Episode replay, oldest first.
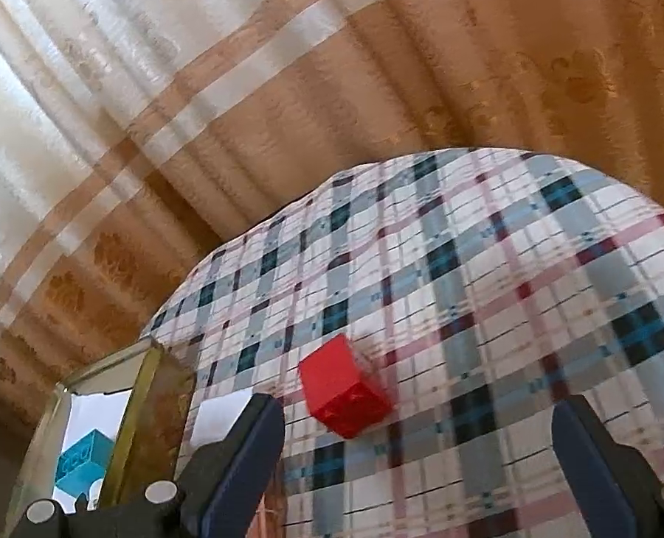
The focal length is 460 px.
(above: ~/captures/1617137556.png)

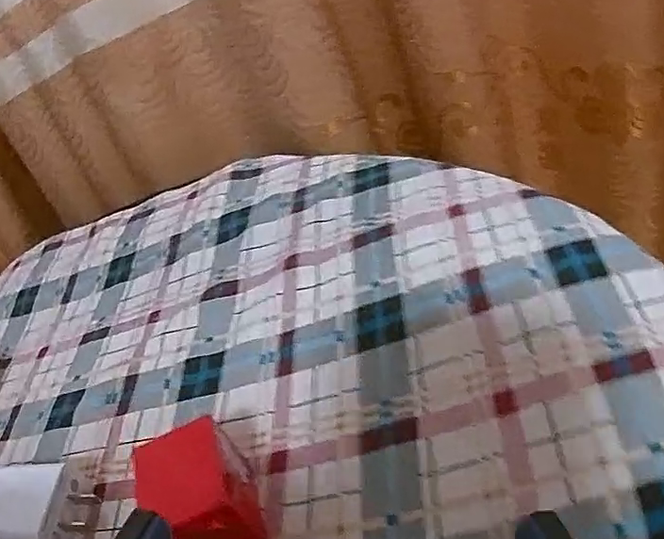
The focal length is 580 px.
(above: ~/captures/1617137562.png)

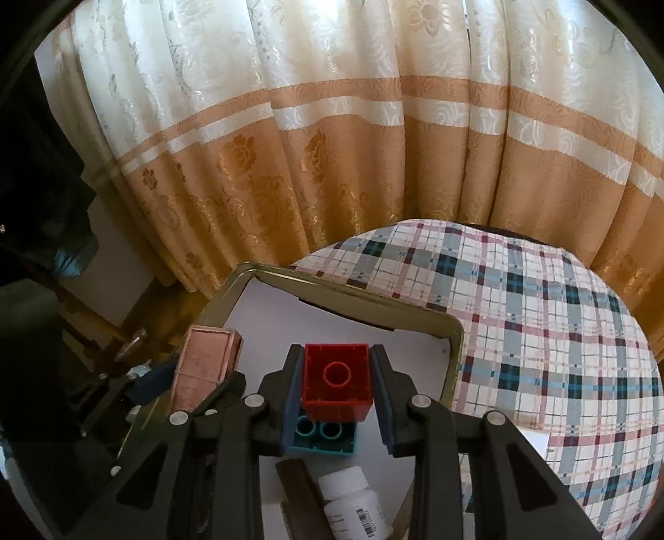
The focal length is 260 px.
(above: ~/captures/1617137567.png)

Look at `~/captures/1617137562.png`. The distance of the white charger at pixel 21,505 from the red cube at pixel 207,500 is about 9.7 centimetres.
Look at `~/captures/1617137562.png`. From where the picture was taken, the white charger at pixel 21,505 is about 19.1 centimetres away.
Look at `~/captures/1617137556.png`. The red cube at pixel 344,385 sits 20.9 centimetres from the camera.
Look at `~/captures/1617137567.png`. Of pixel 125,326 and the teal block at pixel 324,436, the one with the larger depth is pixel 125,326.
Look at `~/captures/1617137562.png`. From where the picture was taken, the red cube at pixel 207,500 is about 15.6 centimetres away.
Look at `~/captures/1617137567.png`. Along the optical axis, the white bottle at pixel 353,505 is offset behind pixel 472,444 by 4.2 centimetres.
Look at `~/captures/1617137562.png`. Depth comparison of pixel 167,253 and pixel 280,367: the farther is pixel 167,253.
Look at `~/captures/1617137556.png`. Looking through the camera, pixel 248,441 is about 9.5 centimetres away.
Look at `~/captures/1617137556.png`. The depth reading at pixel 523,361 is 18.5 centimetres.
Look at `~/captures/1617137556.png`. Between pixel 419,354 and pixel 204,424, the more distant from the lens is pixel 204,424.
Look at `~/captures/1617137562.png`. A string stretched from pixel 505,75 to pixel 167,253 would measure 31.9 centimetres.
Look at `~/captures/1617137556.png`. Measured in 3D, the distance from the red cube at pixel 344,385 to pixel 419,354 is 4.8 centimetres.
